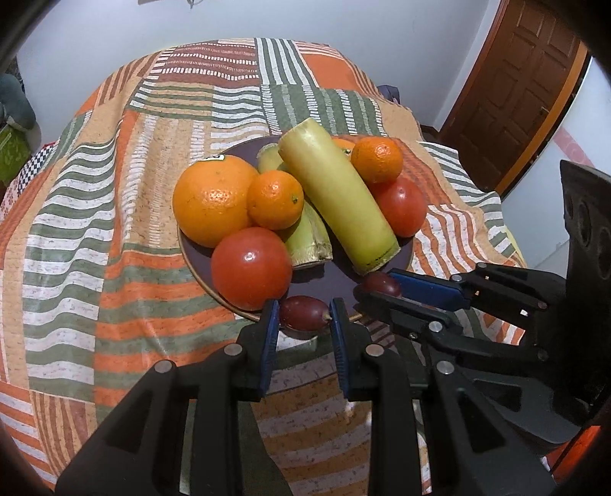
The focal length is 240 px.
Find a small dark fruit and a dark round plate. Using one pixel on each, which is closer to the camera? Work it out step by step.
Small dark fruit: at (306, 314), depth ≈ 11.3 cm
Dark round plate: at (327, 281), depth ≈ 16.1 cm
Compare the depths: 11.3 < 16.1
Answer: small dark fruit
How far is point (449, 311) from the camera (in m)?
0.117
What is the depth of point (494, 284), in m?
0.104
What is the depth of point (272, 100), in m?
0.313
